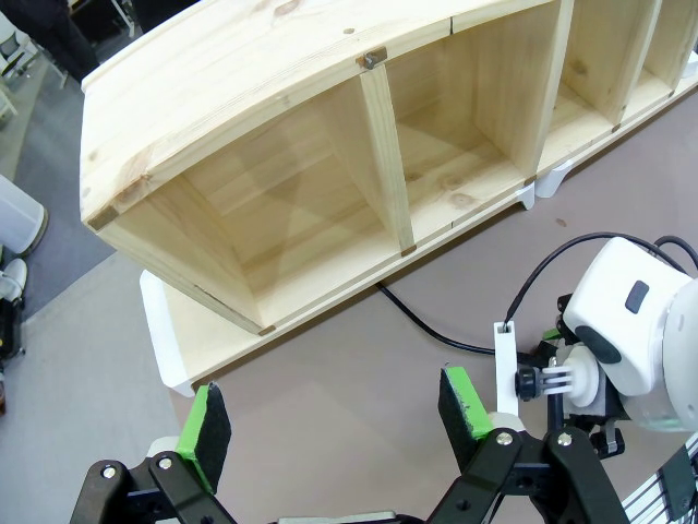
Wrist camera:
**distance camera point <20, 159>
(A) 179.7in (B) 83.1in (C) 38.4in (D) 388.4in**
B

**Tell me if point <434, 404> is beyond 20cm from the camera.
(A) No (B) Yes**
B

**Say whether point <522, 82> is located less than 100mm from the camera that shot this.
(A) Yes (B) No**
B

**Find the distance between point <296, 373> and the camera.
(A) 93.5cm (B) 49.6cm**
B

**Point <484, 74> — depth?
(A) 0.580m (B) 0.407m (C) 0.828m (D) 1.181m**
B

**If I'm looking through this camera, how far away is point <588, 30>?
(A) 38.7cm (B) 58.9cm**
A

